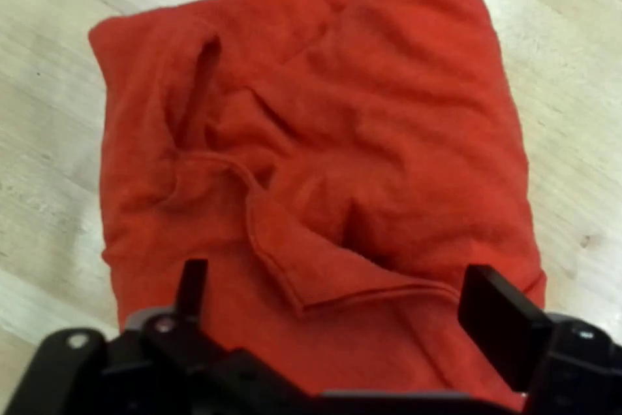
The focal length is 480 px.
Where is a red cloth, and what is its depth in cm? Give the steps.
Location: (315, 165)
Endpoints: (101, 199), (527, 199)
Span in the image = 527 - 101 = 426 px
Actual span ≈ 16.8 cm
Distance = focal length · actual span / span in the image = 480 · 16.8 / 426 = 18.9 cm
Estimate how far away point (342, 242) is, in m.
0.195
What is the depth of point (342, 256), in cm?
18.4
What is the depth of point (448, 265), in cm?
18.5
